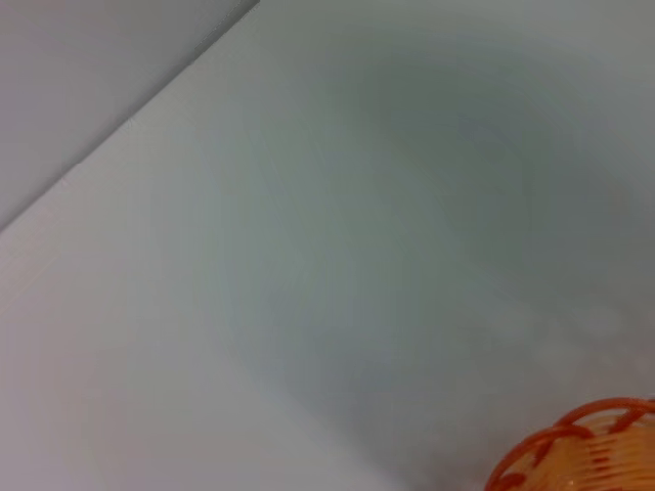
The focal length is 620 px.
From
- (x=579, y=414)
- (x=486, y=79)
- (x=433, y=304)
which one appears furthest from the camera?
(x=486, y=79)

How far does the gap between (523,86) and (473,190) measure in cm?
6.0

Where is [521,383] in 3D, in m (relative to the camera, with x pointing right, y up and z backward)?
(0.075, -0.051, -0.236)

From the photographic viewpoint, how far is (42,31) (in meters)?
0.235

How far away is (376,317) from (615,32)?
0.592ft

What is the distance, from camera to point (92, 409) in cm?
24.5

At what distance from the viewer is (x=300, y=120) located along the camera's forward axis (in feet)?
0.959

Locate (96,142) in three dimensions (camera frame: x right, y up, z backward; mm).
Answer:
(-105, 50, -295)

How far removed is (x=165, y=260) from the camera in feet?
0.880

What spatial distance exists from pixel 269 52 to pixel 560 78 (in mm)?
138

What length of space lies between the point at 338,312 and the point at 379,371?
0.095ft

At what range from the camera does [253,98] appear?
29.9cm

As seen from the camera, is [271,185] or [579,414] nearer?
[579,414]

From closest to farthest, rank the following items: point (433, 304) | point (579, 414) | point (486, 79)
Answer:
point (579, 414), point (433, 304), point (486, 79)

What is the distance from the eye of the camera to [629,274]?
250 millimetres

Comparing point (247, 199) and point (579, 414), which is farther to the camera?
point (247, 199)

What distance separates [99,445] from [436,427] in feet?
0.418

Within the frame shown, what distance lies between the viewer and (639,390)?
231 millimetres

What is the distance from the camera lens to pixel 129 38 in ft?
0.883

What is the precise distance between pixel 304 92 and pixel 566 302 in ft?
0.495

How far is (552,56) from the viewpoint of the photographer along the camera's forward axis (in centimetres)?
29.4

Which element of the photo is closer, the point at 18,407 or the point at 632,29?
the point at 18,407

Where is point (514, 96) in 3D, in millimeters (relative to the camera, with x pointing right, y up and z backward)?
(89, 70, -287)
